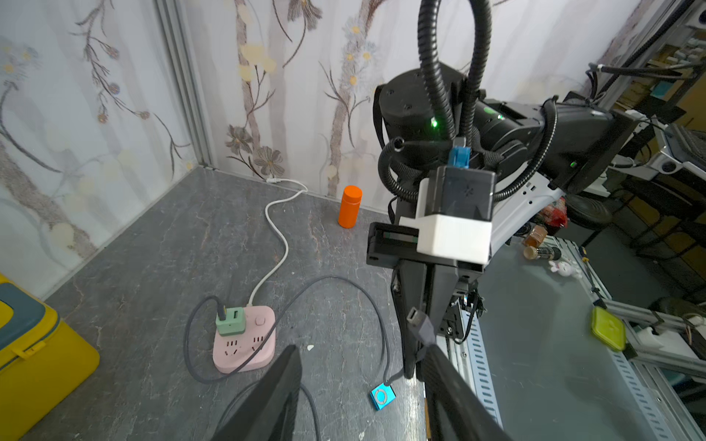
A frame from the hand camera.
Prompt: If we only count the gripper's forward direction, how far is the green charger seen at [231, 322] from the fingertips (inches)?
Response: 9.0 in

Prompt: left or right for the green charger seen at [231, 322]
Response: left

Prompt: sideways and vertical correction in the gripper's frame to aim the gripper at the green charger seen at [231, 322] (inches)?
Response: 8.3 in left, then 9.4 in down

